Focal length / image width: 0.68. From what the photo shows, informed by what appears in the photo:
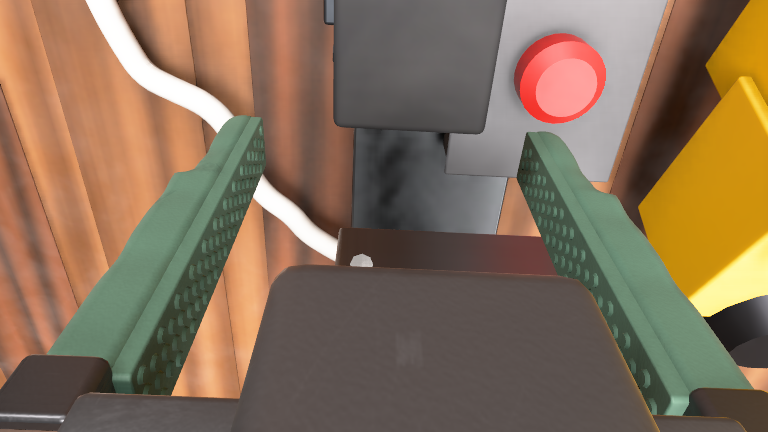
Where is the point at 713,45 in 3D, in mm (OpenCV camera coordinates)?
(192, -100, 308)

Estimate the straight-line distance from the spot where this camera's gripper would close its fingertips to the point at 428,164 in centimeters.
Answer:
16.6

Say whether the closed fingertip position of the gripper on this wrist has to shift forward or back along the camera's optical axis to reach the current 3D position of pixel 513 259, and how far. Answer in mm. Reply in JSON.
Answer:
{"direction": "forward", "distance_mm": 31}

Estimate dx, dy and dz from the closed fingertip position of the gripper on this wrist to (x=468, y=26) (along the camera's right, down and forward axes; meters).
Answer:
(0.015, -0.018, -0.057)

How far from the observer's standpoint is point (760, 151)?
21.6cm

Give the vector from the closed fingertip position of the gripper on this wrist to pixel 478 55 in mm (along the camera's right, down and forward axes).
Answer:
(17, -13, -53)

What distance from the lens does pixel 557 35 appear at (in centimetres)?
24.7

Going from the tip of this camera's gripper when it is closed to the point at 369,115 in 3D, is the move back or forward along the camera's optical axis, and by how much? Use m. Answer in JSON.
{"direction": "back", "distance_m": 0.046}

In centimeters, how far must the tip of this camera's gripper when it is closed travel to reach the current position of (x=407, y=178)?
16.9

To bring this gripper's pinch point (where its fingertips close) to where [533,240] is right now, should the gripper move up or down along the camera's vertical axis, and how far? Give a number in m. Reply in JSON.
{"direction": "down", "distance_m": 0.031}

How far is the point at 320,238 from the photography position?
346mm

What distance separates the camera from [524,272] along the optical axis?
19.2cm

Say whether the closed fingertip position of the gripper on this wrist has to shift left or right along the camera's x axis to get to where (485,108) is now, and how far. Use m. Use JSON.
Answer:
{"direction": "right", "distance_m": 0.020}

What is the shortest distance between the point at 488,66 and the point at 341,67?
0.032 m

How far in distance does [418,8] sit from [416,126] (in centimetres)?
2.6

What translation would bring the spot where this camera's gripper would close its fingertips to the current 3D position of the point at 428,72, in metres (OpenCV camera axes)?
(0.007, -0.010, -0.051)

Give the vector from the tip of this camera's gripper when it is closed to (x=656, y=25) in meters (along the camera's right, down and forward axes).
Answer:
(0.127, -0.070, 0.085)

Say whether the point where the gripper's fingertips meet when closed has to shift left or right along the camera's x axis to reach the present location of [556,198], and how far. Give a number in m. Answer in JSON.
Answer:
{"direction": "right", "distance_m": 0.041}

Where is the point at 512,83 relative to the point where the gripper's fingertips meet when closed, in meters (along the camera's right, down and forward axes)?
(0.062, -0.046, 0.101)

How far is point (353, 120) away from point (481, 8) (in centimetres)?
3.7
